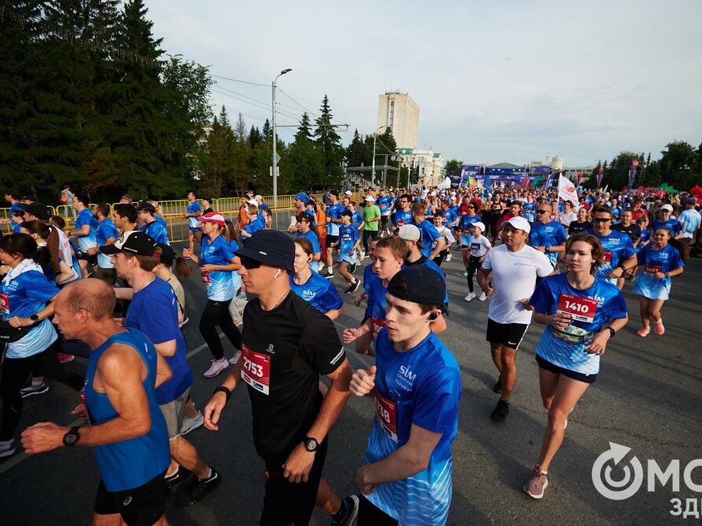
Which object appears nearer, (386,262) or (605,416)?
(386,262)

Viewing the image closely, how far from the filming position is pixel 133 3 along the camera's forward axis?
31701 millimetres

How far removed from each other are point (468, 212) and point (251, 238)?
10247 mm

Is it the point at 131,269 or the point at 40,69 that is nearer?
the point at 131,269

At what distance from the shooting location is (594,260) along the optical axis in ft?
10.7

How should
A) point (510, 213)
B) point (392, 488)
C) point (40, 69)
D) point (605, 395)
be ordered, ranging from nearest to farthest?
point (392, 488), point (605, 395), point (510, 213), point (40, 69)

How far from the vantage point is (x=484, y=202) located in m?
19.8

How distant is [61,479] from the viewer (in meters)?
3.32

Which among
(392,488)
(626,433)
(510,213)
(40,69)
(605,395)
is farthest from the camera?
(40,69)

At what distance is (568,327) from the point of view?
313 centimetres

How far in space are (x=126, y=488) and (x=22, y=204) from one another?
8834mm

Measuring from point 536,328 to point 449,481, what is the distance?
588 cm

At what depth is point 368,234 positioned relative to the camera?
41.7ft

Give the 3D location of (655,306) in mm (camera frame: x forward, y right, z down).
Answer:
(6444, 5559, 800)

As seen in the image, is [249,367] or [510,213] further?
[510,213]

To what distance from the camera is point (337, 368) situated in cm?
203

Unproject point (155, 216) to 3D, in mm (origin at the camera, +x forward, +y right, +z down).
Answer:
(7730, -4195, -992)

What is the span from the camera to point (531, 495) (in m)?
3.10

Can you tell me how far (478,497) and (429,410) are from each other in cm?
210

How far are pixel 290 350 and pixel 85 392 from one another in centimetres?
118

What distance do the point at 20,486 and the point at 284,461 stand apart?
286cm

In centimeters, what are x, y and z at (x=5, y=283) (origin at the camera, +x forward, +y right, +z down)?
(359, -343, 21)

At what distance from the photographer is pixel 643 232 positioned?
10.4 meters
